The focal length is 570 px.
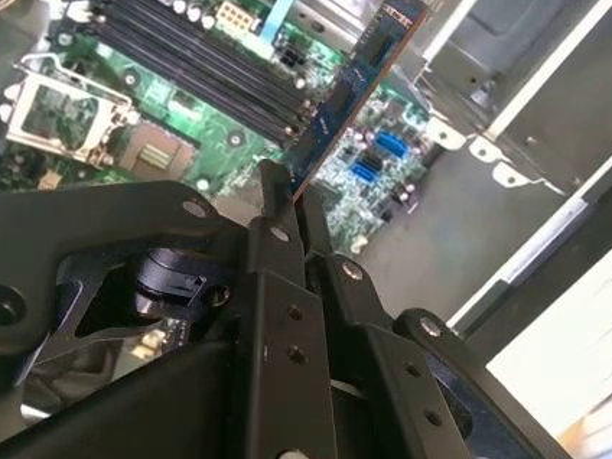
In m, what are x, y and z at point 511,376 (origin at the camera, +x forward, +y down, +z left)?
(0.526, 0.131, -0.183)

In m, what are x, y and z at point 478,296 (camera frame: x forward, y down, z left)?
(0.253, 0.029, -0.074)

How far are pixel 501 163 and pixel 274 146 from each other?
6.85 inches

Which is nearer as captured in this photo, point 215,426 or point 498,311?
point 215,426

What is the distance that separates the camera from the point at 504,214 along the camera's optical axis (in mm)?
302

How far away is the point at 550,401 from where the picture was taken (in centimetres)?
55.2

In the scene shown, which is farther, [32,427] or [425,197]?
[425,197]

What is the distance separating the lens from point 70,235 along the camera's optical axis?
0.09m

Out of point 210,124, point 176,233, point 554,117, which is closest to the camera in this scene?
point 176,233

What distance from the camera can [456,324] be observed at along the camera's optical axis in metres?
0.26

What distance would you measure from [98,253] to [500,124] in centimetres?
18.0

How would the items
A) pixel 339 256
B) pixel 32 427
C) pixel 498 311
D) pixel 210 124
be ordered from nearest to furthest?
pixel 32 427 < pixel 339 256 < pixel 498 311 < pixel 210 124

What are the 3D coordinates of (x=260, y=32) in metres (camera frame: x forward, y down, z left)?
(0.323, -0.113, 0.026)

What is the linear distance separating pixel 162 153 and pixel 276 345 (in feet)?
1.00

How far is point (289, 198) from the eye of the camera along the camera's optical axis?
14.6cm

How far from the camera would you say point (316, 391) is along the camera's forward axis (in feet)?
0.26

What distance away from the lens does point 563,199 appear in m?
0.24

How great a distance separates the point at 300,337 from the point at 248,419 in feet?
0.07

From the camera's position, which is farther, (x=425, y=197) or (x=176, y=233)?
(x=425, y=197)

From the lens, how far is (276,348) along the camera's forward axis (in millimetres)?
82

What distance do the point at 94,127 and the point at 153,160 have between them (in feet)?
0.14

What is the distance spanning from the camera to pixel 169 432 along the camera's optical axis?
0.07 metres

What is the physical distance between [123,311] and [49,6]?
0.945ft
